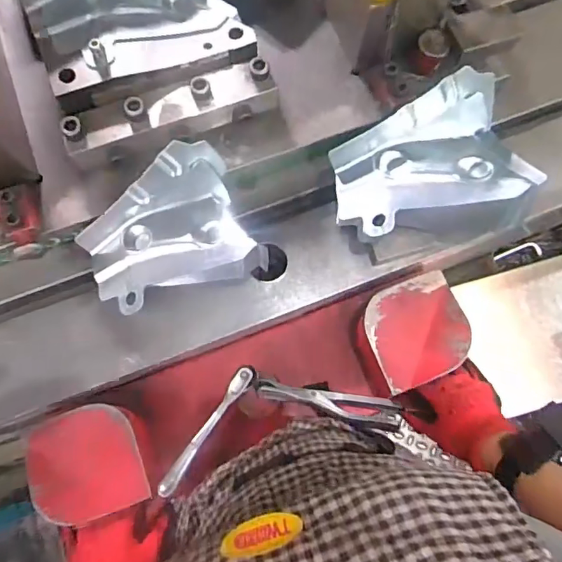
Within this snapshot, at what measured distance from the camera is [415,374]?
0.565 meters

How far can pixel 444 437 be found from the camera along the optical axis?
0.530 m

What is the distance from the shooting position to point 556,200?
0.704 metres

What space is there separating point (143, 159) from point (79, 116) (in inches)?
3.43

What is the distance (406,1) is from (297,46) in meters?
0.148

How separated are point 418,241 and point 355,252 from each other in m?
0.081

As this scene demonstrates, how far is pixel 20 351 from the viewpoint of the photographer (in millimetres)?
582

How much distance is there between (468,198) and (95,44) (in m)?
0.448

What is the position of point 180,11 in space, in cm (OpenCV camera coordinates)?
(-12.3, -32.8, 60.3)

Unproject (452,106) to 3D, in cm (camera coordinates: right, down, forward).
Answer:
(19.1, -19.4, 55.2)

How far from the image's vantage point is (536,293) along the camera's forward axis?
868mm

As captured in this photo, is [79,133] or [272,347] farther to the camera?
[272,347]

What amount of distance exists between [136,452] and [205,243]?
0.244 metres

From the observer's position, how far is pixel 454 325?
1.916 feet

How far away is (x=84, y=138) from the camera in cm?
57.2

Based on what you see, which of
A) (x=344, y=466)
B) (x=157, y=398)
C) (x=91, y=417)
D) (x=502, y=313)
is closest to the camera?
(x=344, y=466)

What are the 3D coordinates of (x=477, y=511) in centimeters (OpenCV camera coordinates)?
(10.9, 12.8, 27.6)

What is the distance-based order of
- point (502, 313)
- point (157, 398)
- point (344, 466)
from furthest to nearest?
point (502, 313) > point (157, 398) > point (344, 466)

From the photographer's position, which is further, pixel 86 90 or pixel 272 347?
pixel 272 347

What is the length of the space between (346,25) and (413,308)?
35.9 centimetres

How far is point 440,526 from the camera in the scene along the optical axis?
26.6 cm

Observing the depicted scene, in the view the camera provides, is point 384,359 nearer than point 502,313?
Yes

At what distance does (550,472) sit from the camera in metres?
0.467
